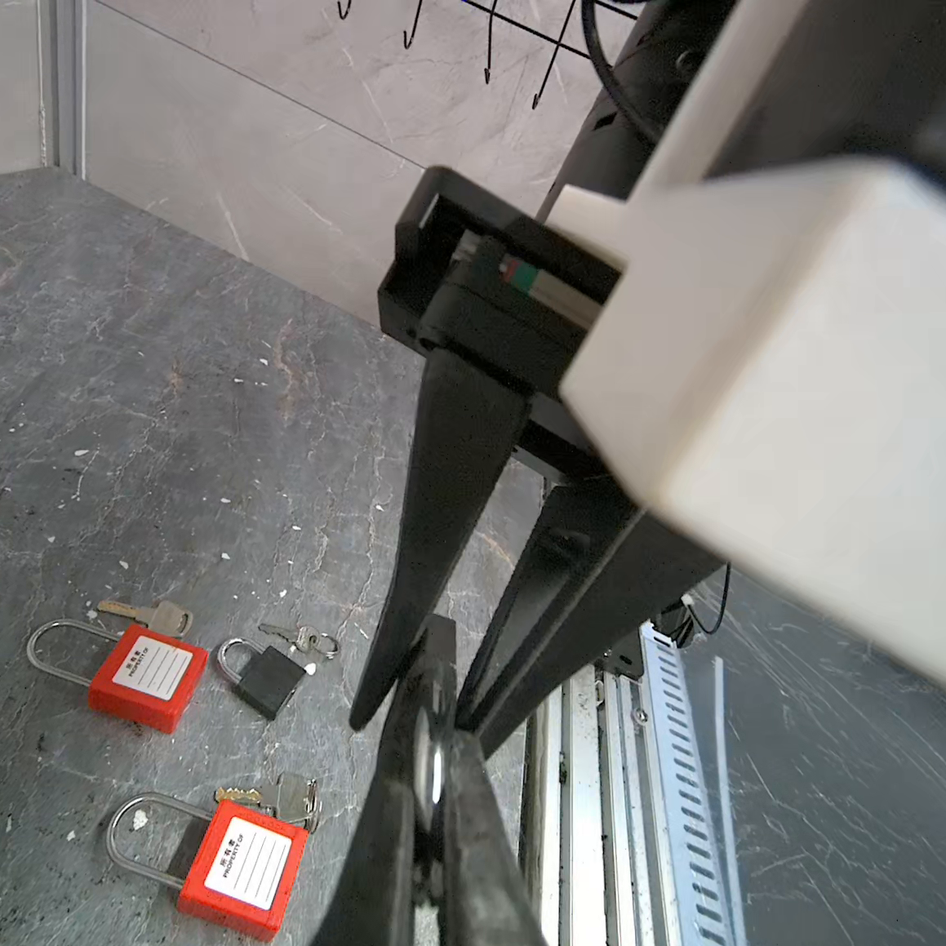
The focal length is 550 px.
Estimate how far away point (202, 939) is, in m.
0.239
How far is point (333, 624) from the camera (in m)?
0.377
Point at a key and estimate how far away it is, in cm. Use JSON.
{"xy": [168, 620], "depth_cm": 33.2}
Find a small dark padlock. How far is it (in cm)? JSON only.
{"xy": [266, 681], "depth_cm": 32.0}
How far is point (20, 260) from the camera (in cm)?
53.8
